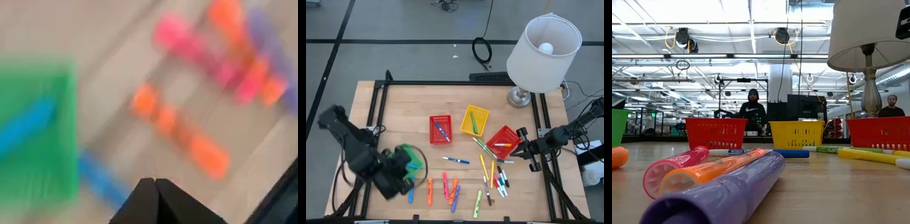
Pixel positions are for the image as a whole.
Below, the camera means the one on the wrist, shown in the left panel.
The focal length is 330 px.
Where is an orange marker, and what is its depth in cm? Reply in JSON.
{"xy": [178, 130], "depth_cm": 33.6}
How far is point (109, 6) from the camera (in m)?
0.323
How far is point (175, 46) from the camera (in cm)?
33.5
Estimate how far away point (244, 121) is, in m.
0.350
